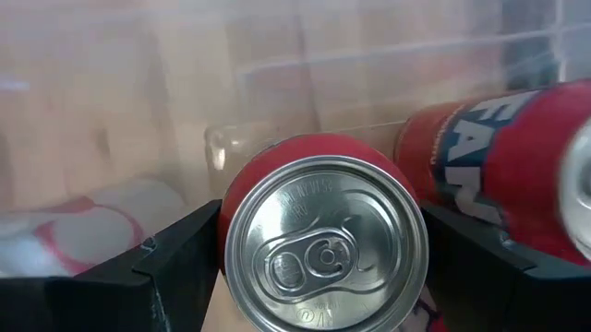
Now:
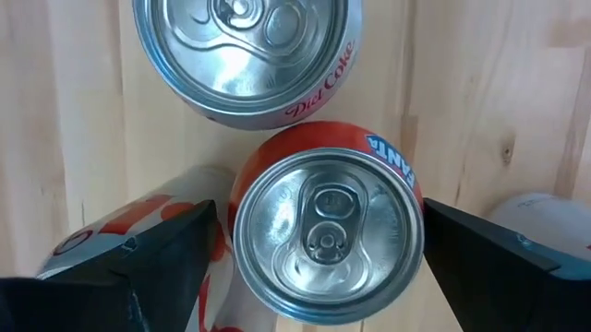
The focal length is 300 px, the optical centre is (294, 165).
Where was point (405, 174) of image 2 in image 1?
moved
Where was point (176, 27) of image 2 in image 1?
out of view
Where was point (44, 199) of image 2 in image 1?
out of view
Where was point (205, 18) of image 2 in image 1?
out of view
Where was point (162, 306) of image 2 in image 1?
on the gripper
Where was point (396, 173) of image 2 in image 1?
moved
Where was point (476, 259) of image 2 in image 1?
on the gripper
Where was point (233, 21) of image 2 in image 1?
out of view
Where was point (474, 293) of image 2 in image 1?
on the gripper
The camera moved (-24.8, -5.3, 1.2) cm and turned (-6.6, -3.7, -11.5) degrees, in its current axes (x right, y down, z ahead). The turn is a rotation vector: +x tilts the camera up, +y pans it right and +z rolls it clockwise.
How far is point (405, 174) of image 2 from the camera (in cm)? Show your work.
Match in image 1: it moved, so can't triangulate
Depth ≈ 9.4 cm
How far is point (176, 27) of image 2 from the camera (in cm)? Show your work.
Match in image 1: out of view, so can't triangulate
Depth ≈ 8.1 cm
